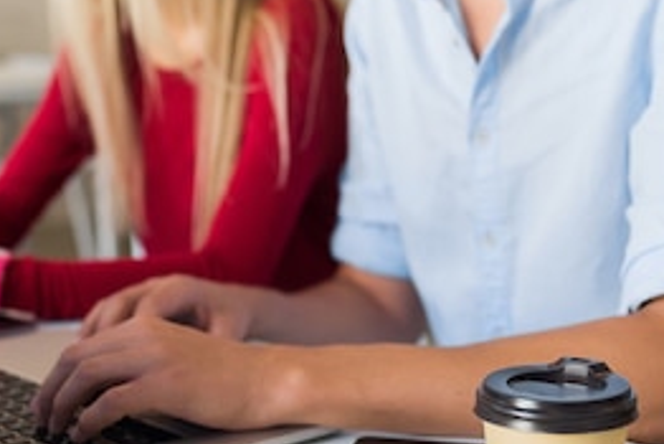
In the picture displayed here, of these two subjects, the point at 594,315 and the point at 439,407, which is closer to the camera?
the point at 439,407

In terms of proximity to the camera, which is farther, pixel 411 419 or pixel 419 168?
pixel 419 168

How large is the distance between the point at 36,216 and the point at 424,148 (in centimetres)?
73

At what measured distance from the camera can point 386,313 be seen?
143cm

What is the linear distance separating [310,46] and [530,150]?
0.43 meters

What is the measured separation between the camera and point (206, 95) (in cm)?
169

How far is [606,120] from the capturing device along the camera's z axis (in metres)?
1.23

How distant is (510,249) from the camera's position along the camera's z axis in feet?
4.33

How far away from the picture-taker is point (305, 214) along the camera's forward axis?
172 cm

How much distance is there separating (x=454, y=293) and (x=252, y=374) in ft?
1.60

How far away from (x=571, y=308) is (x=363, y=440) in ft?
1.45

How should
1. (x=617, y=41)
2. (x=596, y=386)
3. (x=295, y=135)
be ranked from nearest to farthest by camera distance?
(x=596, y=386) → (x=617, y=41) → (x=295, y=135)

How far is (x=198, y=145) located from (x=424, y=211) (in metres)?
0.43

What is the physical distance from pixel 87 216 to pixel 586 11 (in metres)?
4.32

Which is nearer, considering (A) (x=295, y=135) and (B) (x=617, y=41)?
(B) (x=617, y=41)

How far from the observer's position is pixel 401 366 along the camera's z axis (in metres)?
0.94

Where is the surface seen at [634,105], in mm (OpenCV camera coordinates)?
(252, -97, 1224)

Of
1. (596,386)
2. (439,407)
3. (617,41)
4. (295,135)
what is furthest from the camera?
(295,135)

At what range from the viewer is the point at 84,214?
5361 mm

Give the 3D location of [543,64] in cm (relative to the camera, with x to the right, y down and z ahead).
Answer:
(18, -13, 126)

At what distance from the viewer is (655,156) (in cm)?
113

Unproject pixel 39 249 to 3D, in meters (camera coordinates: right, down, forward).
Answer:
(-1.10, 0.10, 5.32)

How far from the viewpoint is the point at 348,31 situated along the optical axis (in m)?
1.49
